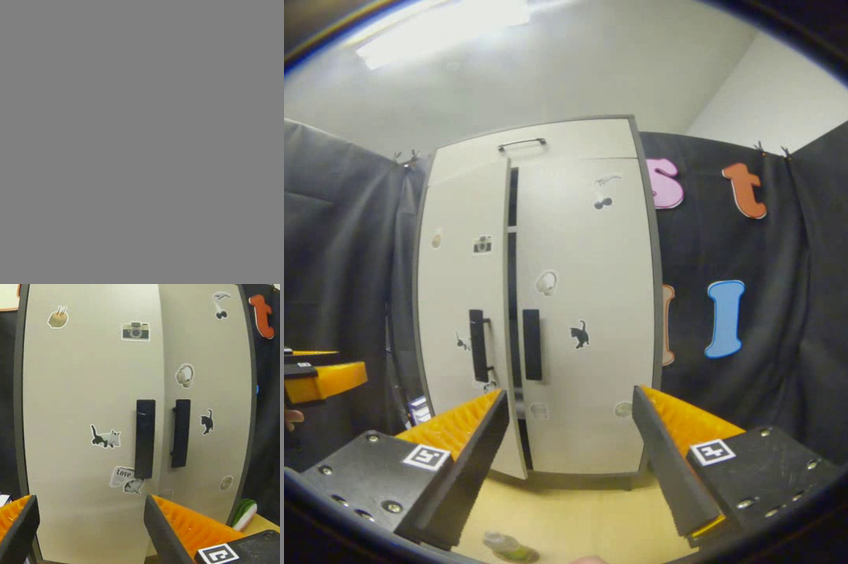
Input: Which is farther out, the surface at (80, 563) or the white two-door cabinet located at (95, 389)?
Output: surface at (80, 563)
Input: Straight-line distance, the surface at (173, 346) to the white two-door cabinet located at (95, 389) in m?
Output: 0.180
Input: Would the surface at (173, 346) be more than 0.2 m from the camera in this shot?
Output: Yes
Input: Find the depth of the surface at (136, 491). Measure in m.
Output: 0.374
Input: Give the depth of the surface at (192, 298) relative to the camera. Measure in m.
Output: 0.399
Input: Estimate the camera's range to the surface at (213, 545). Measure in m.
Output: 0.091
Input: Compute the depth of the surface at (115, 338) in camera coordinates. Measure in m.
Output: 0.324
